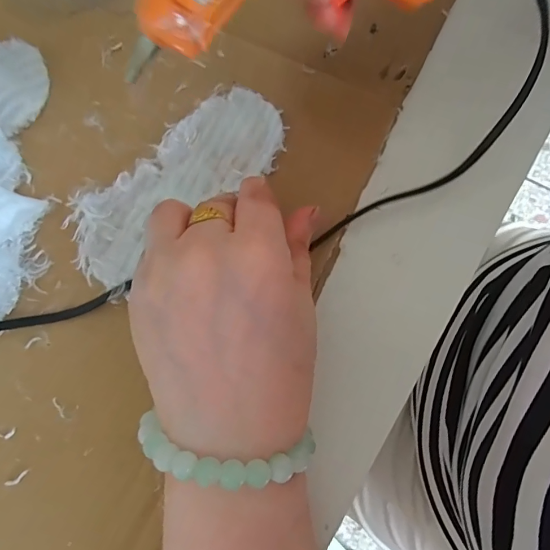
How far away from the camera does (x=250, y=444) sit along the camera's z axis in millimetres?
150

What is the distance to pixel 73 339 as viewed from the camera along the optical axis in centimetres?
21.9

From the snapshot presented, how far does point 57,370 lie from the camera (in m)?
0.216

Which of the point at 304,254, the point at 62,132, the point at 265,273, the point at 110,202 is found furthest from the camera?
the point at 62,132

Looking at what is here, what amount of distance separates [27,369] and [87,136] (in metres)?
0.140

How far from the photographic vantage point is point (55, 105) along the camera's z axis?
253 millimetres

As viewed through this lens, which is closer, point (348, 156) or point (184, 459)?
point (184, 459)

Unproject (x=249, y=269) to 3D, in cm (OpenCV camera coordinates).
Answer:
(-0.9, -0.2, 14.6)

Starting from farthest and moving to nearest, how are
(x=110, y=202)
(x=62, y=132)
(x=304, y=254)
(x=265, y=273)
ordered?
(x=62, y=132), (x=110, y=202), (x=304, y=254), (x=265, y=273)

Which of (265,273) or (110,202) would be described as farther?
(110,202)

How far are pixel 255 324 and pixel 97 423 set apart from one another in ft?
0.392

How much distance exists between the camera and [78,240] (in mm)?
217

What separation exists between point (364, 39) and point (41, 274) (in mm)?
239

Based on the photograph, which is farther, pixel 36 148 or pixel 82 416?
pixel 36 148

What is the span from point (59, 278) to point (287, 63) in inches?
7.47

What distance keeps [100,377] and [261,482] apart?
0.113 m

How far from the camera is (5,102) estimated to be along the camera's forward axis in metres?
0.241

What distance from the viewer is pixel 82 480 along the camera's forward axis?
0.203 metres

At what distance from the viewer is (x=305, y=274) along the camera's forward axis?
185 mm

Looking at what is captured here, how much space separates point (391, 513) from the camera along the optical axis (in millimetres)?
373

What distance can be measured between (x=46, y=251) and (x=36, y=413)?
0.288 ft

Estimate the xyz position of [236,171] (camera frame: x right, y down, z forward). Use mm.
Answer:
(-22, -61, 236)

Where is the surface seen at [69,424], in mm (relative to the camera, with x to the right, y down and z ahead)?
(-106, 77, 208)
